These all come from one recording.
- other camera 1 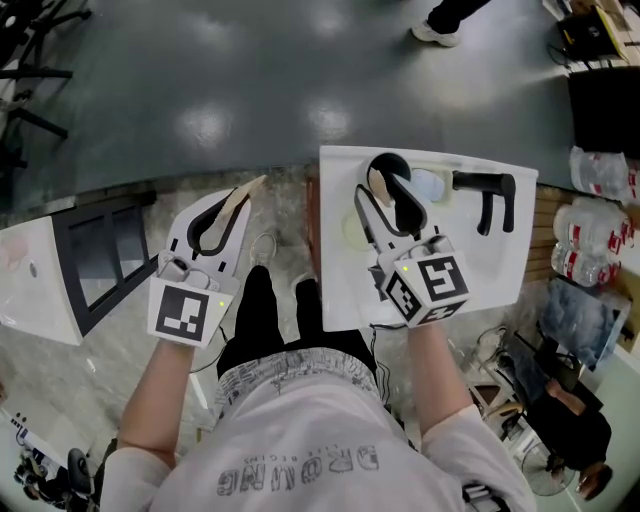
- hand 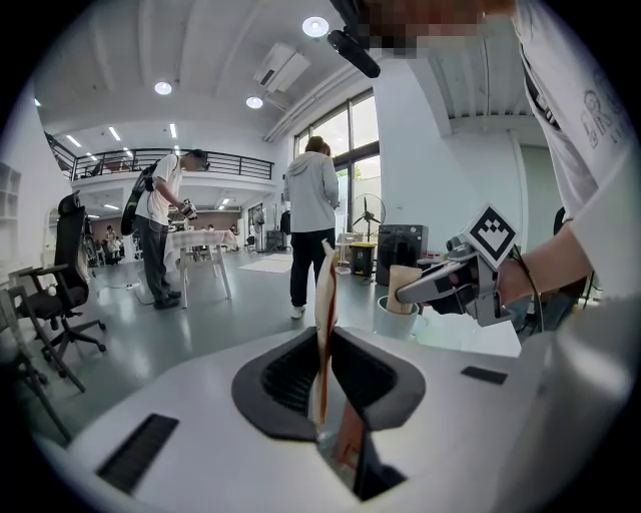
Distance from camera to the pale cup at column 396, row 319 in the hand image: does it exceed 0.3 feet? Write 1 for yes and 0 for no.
1
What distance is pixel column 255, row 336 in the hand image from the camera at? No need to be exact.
3 feet
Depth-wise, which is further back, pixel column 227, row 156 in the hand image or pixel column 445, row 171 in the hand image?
pixel column 227, row 156 in the hand image
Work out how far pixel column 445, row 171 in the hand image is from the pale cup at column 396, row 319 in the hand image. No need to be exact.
9 feet
